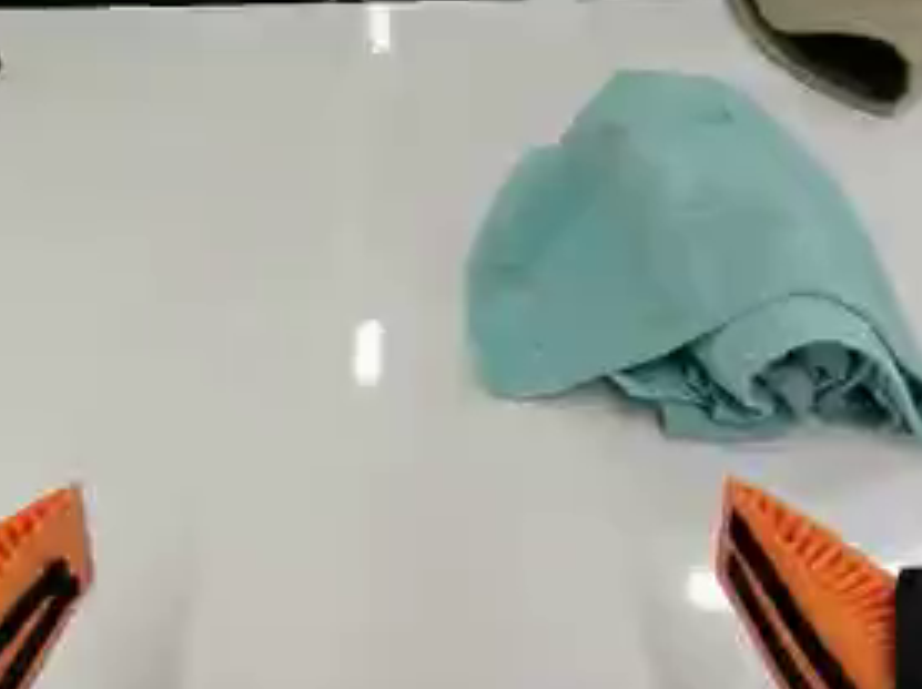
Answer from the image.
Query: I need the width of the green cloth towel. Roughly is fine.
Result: 157 millimeters
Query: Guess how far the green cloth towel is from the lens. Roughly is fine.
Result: 295 millimeters
